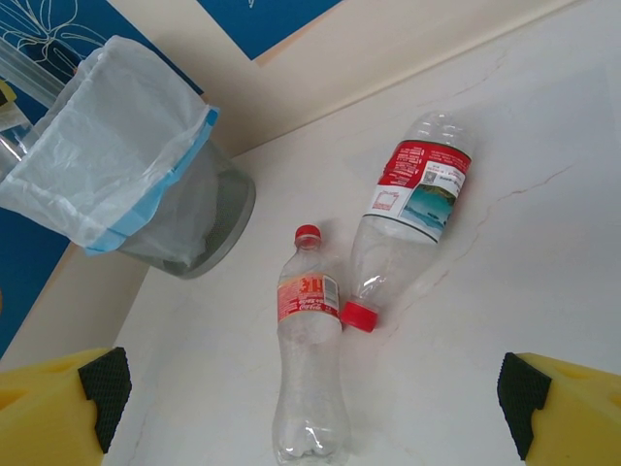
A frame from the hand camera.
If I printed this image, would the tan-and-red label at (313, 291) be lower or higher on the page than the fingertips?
higher
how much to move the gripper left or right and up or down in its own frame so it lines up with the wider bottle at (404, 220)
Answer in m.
0.081 to the right / 0.070 down
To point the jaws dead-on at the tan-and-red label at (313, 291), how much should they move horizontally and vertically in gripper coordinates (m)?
0.001 to the right / 0.138 down
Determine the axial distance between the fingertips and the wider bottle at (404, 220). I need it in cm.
23.9
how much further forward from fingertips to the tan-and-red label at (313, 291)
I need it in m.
0.226
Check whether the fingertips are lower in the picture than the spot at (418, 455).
no
